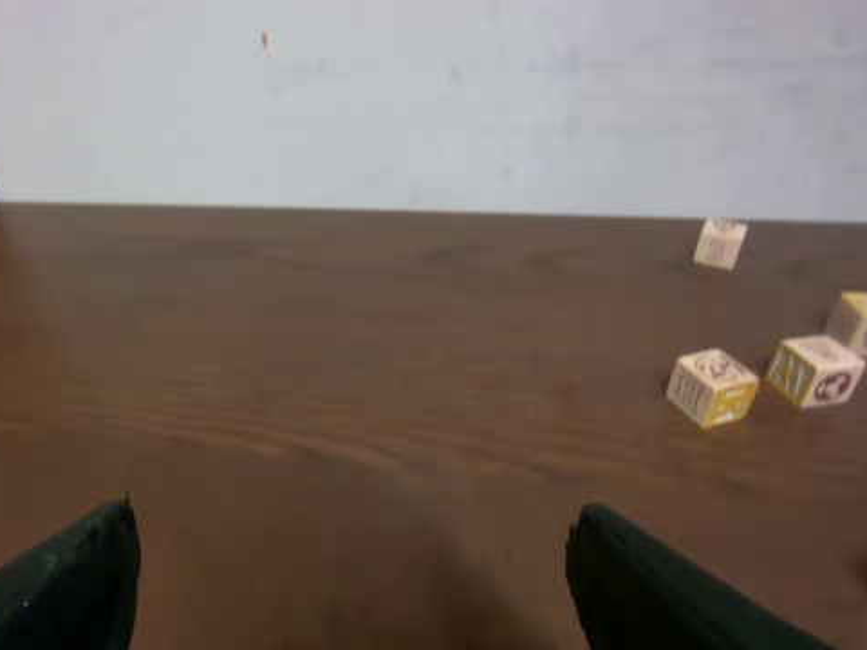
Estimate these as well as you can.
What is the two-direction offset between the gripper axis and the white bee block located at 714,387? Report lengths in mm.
The gripper should go 195 millimetres to the right and 97 millimetres down.
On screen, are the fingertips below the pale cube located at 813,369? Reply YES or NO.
YES.
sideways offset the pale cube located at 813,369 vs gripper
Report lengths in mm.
Roughly 258 millimetres to the right.
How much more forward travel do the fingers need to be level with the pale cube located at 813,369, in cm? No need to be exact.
Roughly 21 centimetres.
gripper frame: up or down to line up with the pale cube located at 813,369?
In the gripper's own frame, pointing straight at the pale cube located at 813,369 requires the gripper to move down.
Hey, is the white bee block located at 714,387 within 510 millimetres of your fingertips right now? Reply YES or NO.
YES
